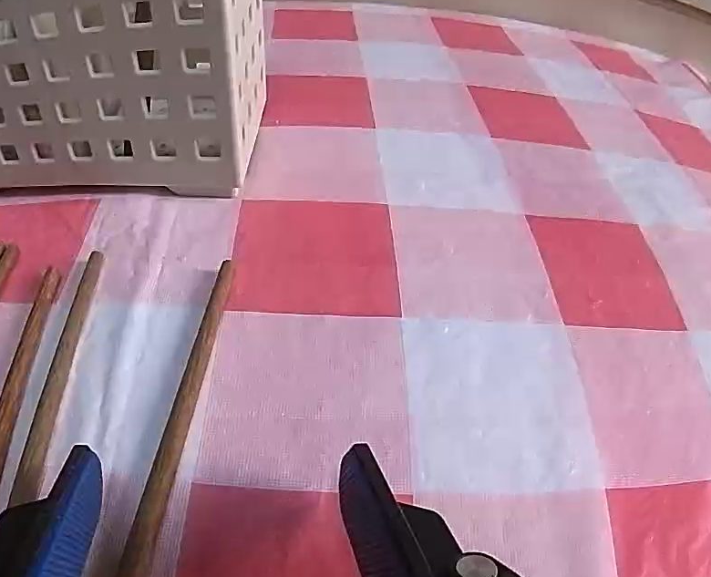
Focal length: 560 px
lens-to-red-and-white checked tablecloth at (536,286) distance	19.2 cm
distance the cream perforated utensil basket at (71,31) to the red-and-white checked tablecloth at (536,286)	17.9 cm
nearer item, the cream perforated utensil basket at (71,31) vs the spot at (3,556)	the spot at (3,556)
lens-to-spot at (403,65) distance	31.1 cm
